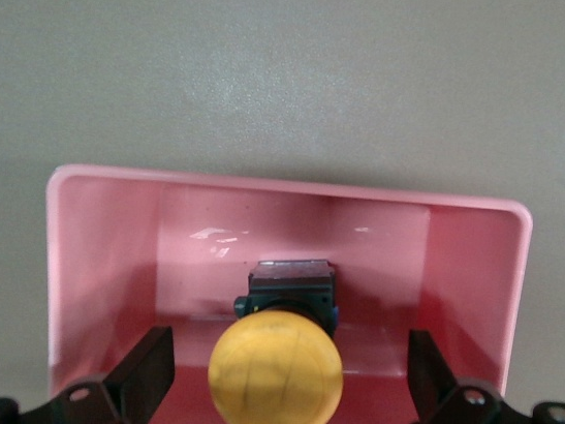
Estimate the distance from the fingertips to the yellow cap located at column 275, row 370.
Distance is 2.1in.
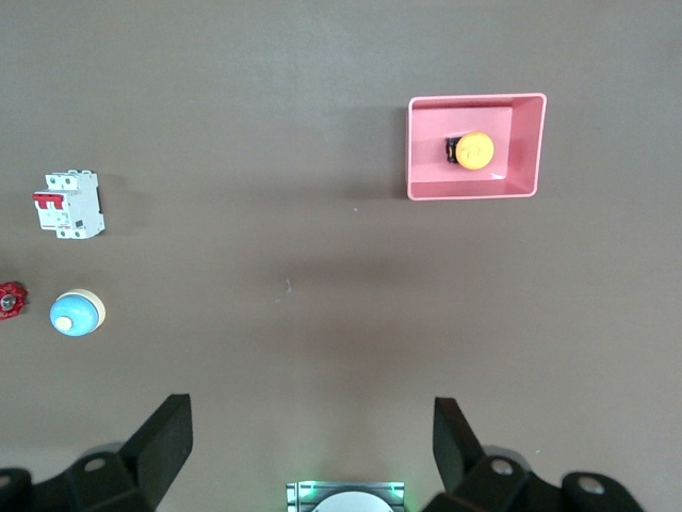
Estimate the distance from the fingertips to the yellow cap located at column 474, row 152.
Distance is 13.8in.
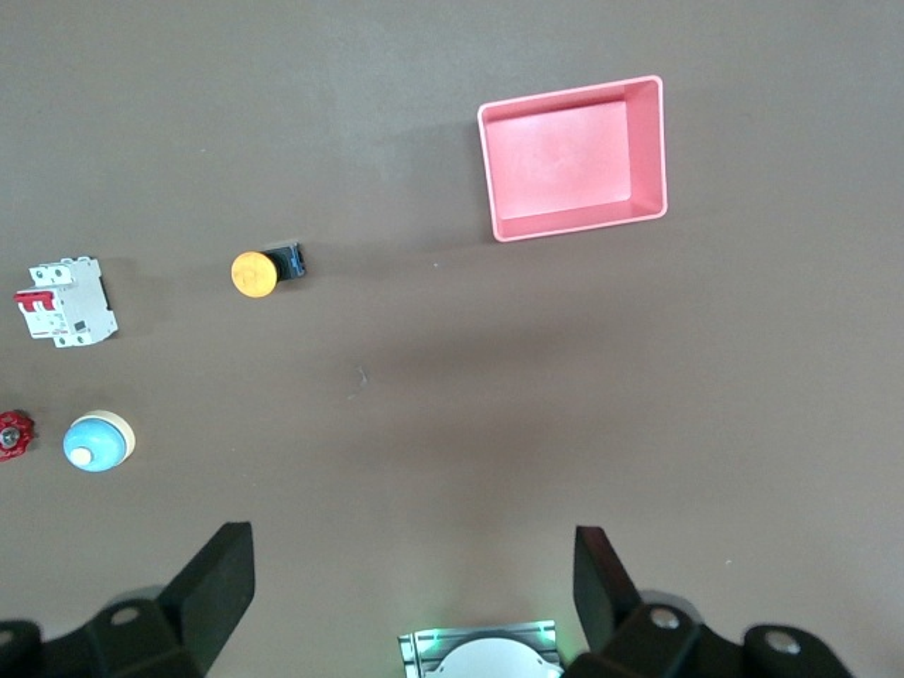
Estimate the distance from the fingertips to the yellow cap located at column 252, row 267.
Distance is 14.0in.
